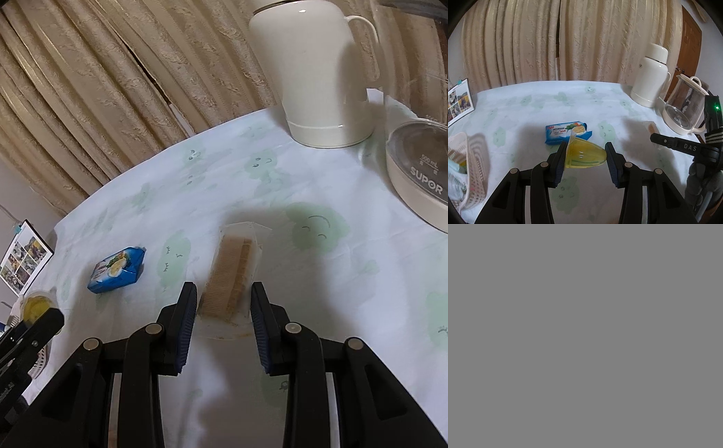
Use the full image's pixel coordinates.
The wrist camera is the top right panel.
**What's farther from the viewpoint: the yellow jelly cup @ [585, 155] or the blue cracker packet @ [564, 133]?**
The blue cracker packet

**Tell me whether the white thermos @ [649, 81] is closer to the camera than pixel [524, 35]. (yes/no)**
Yes

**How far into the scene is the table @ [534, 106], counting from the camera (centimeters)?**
Roughly 29.8 cm

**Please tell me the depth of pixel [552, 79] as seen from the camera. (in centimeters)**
Roughly 77.1 cm

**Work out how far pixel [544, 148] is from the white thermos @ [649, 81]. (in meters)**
Roughly 0.382 m

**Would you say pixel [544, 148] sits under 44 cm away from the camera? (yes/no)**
Yes

